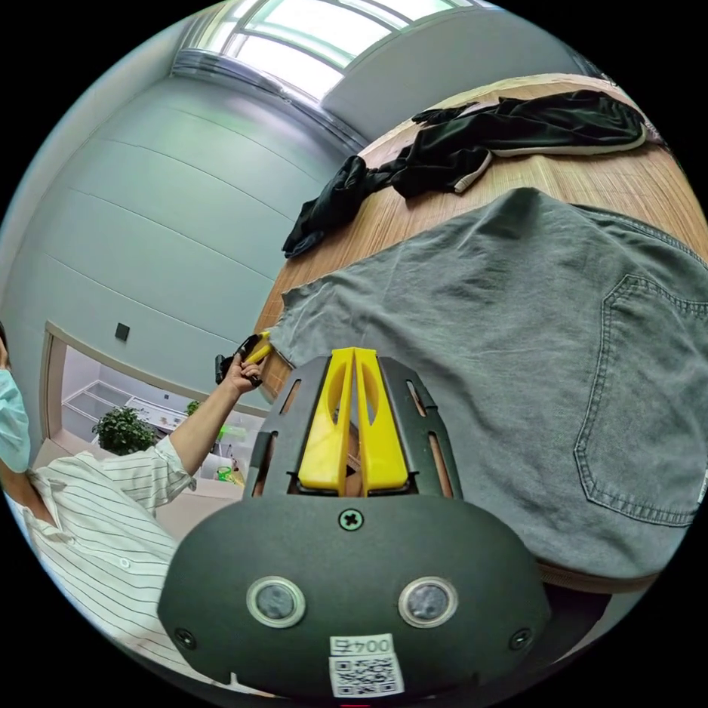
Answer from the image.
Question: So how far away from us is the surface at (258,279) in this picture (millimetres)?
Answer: ~1570 mm

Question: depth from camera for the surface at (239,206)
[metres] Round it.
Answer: ~1.34 m

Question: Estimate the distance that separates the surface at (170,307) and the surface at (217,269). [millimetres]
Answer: ~467 mm

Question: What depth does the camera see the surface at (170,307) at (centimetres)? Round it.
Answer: ~119 cm

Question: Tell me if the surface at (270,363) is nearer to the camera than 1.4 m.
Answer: yes

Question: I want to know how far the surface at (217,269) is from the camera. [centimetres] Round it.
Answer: ~136 cm

